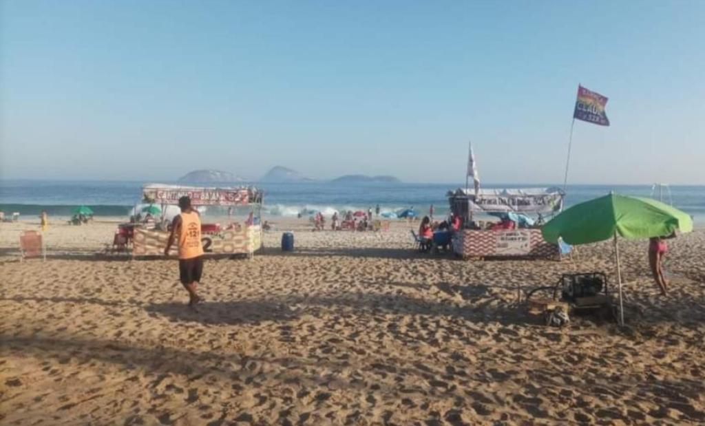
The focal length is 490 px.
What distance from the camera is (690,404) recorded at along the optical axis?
429 centimetres

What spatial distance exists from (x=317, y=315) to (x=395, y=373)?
8.56ft

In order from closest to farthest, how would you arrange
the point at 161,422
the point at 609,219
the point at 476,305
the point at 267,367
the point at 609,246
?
the point at 161,422 < the point at 267,367 < the point at 609,219 < the point at 476,305 < the point at 609,246

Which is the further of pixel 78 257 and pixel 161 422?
pixel 78 257

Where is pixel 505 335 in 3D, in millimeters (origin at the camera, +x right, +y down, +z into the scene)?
(2018, 1614, 6484)

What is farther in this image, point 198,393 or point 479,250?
point 479,250

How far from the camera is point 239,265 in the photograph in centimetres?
1281

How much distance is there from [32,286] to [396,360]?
7914 millimetres

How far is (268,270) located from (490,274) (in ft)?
17.5

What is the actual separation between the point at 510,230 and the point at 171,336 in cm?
1044

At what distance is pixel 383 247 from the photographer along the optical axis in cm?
1791

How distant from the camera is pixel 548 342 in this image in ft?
20.2

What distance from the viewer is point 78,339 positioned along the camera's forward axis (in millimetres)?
6191

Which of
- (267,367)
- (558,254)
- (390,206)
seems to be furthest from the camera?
(390,206)

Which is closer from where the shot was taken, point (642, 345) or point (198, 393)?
point (198, 393)

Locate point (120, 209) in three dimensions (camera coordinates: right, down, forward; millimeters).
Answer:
(-21251, -316, 45156)

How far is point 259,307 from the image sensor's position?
26.3 ft

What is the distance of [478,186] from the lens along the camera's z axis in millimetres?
15906

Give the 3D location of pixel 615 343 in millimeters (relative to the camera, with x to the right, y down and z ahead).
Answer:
(3253, 1612, 6098)

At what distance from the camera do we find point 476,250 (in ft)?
46.2

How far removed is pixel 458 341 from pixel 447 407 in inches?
79.6

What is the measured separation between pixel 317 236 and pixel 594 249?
38.2 feet

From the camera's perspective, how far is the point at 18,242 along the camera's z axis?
1892cm
